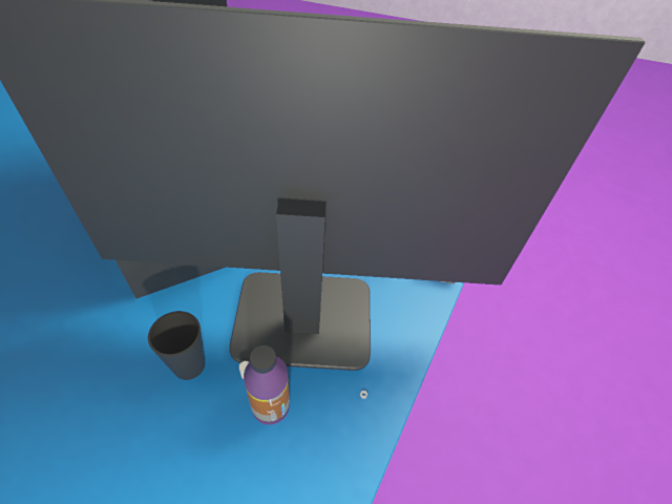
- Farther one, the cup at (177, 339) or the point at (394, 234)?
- The cup at (177, 339)
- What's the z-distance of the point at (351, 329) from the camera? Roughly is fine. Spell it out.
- Seven hundred twenty-four millimetres
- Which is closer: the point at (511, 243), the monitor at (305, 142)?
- The monitor at (305, 142)
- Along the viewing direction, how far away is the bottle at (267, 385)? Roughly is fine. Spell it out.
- Five hundred forty-one millimetres
